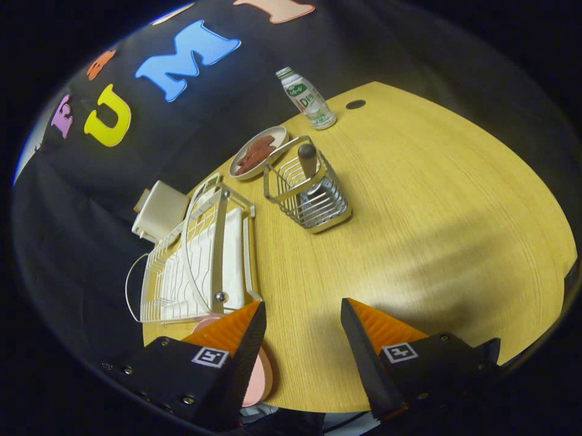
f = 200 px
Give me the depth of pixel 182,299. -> About 0.381 m from the camera.
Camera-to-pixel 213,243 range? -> Its depth is about 0.245 m.
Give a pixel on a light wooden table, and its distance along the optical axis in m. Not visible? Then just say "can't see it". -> 425,199, 0.186 m
